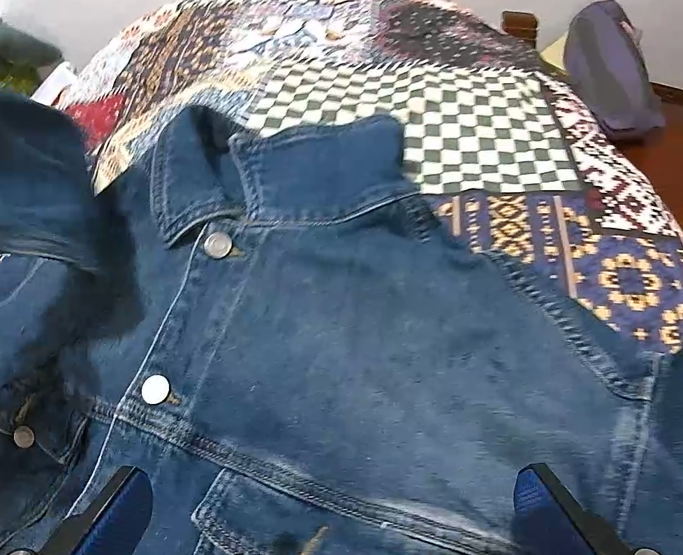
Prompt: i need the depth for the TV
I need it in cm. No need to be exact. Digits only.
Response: no TV in this image

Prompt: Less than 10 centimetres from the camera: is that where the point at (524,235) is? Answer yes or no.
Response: no

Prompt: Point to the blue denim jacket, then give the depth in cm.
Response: (327,317), 24 centimetres

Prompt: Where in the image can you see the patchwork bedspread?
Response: (466,101)

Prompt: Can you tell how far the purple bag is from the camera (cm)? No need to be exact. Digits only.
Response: 102

